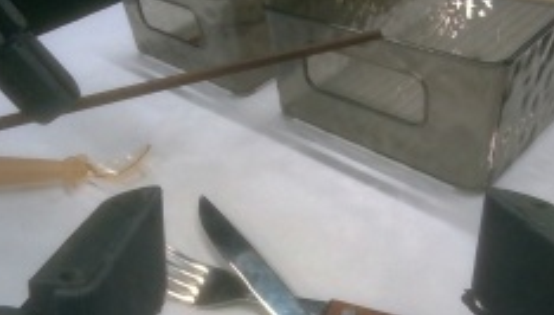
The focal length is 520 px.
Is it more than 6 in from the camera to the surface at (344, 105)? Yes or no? yes
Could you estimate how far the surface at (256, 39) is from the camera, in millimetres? That's 366 mm.
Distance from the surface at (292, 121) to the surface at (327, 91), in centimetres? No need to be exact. roughly 5 cm
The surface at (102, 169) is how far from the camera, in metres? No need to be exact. Estimated at 0.33 m.
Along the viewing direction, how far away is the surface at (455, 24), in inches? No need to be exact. Roughly 17 in from the viewpoint.
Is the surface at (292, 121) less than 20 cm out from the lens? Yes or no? no
